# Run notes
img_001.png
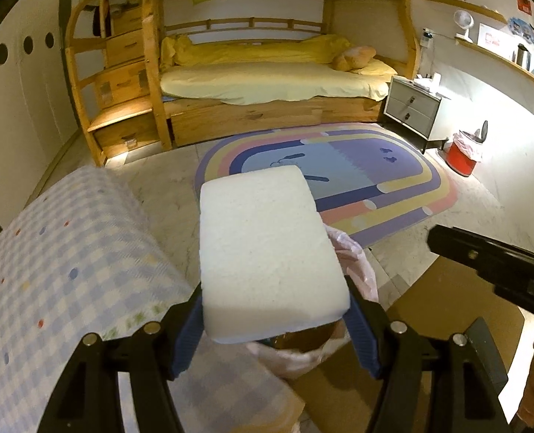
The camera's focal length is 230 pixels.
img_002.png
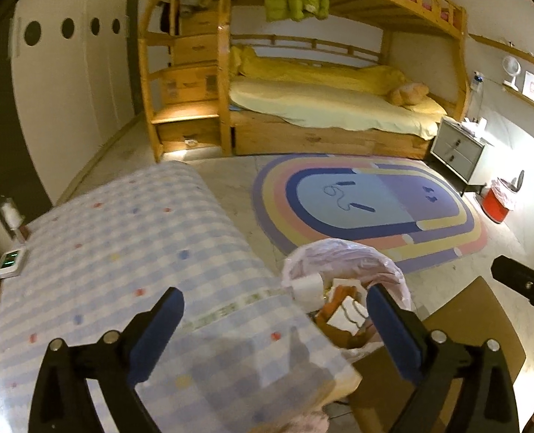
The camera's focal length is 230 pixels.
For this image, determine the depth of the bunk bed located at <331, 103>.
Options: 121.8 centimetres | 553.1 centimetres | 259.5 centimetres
121.8 centimetres
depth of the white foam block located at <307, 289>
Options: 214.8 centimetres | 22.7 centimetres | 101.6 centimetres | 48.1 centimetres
48.1 centimetres
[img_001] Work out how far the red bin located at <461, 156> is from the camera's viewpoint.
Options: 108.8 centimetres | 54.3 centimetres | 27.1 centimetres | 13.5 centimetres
108.8 centimetres
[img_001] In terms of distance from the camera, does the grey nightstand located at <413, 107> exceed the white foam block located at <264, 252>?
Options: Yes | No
Yes
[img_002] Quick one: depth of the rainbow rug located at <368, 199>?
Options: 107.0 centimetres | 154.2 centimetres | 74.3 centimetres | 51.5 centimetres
107.0 centimetres
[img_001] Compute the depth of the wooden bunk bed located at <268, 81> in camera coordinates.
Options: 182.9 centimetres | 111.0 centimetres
111.0 centimetres
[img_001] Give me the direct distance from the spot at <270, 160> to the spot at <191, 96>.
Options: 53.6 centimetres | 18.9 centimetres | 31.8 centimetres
53.6 centimetres
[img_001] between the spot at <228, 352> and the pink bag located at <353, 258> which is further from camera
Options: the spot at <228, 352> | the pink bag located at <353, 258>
the pink bag located at <353, 258>
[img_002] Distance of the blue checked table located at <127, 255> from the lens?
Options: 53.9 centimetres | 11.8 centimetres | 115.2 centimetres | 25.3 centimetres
25.3 centimetres
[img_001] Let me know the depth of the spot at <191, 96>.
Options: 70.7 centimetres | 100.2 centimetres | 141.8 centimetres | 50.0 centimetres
100.2 centimetres
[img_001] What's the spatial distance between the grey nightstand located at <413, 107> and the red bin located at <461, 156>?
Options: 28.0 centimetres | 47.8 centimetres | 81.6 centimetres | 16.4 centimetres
47.8 centimetres
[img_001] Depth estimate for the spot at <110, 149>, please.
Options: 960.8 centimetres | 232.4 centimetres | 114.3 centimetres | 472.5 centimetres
114.3 centimetres
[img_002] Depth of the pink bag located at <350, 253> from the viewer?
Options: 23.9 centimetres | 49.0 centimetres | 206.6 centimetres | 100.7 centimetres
49.0 centimetres
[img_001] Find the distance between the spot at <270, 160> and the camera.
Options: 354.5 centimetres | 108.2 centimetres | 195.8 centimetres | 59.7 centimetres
108.2 centimetres
